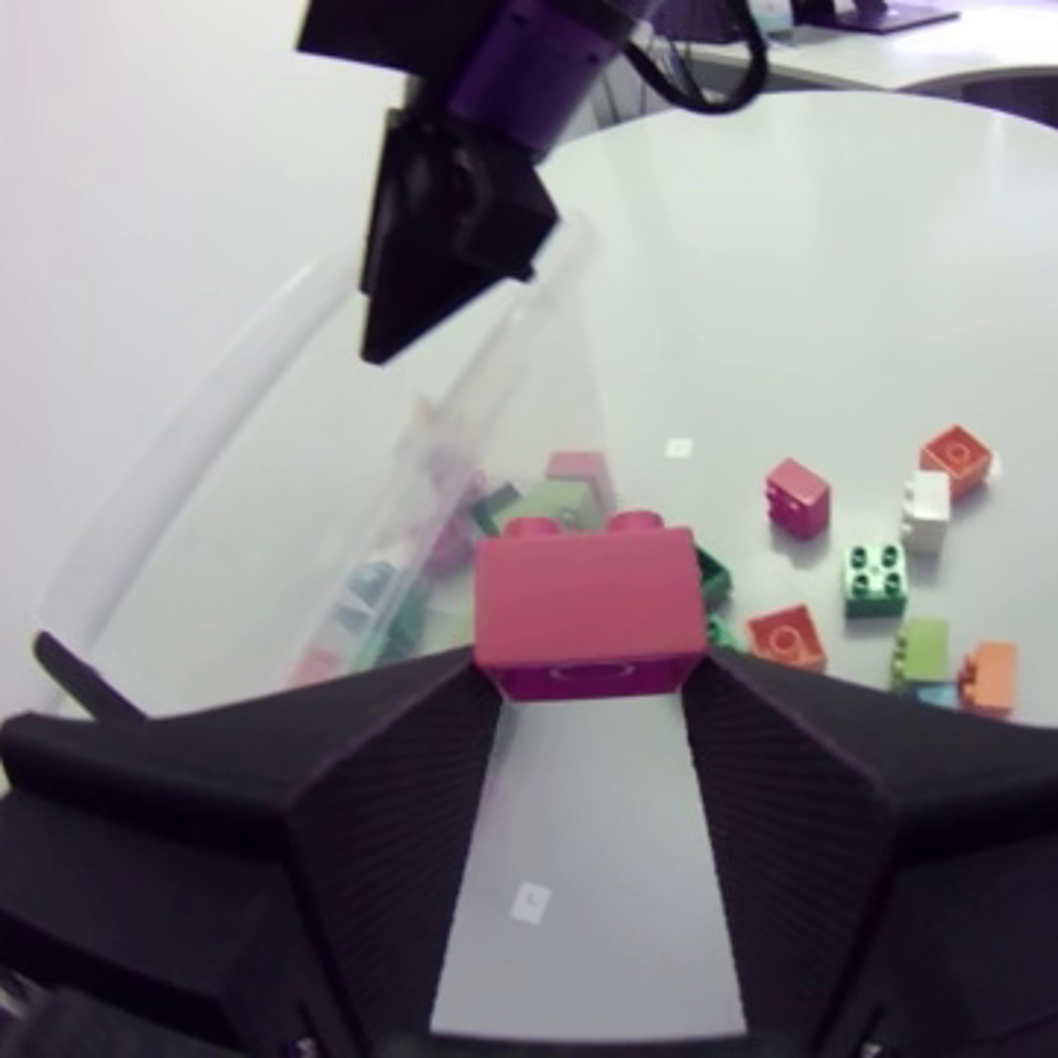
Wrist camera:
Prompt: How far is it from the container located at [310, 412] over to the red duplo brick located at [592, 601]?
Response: about 31.3 cm

